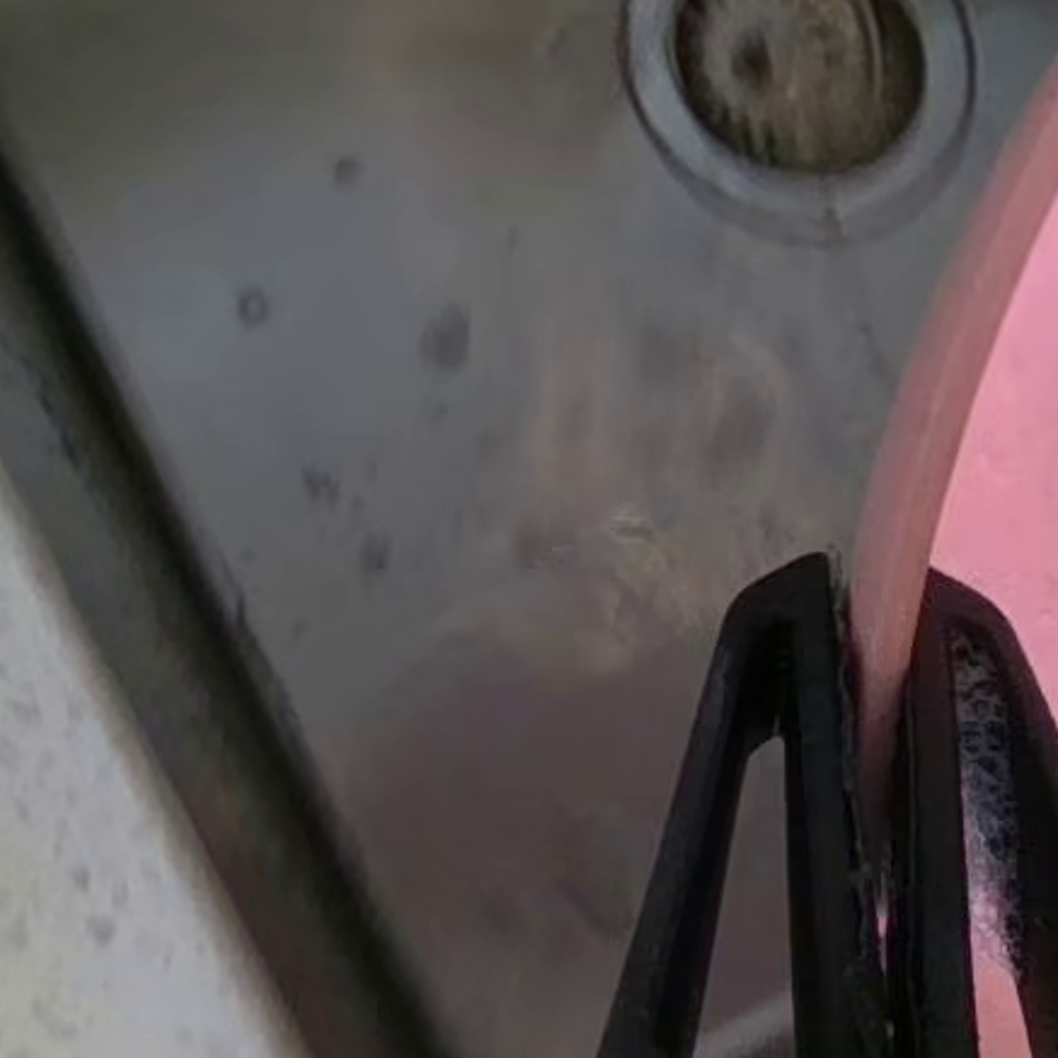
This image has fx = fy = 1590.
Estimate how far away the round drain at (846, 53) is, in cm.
51.5
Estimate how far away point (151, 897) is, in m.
0.224
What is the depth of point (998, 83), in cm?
50.7
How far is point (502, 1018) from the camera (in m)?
0.449
